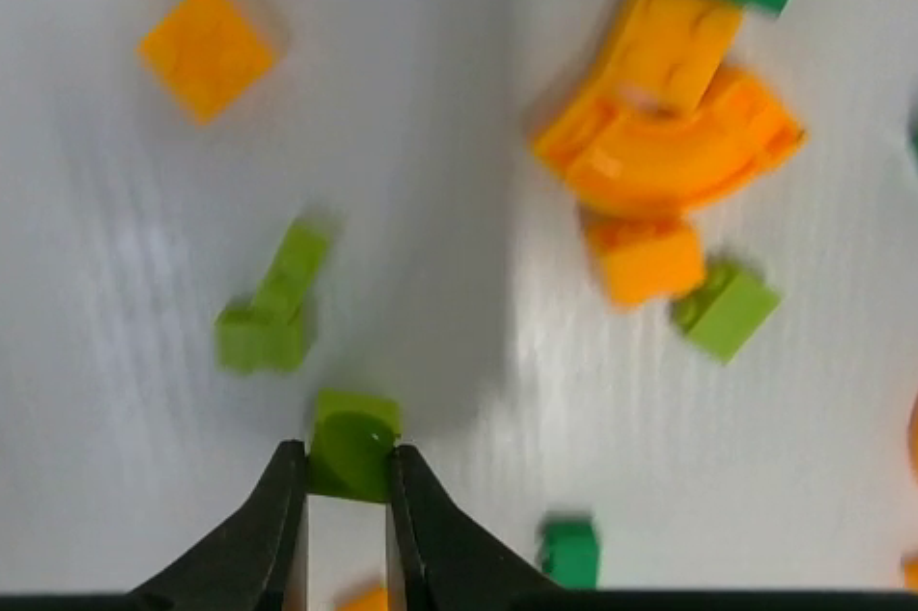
Input: Poking the small orange brick near (x=647, y=263) so it drifts away from the orange square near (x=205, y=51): right or left side, as the camera sees it?
Output: left
Input: If the robot exchanged the positions of the orange square and the curved orange plastic brick near (x=633, y=162), would the orange square appear on the left or right of the curved orange plastic brick near (x=633, y=162)?
Output: right
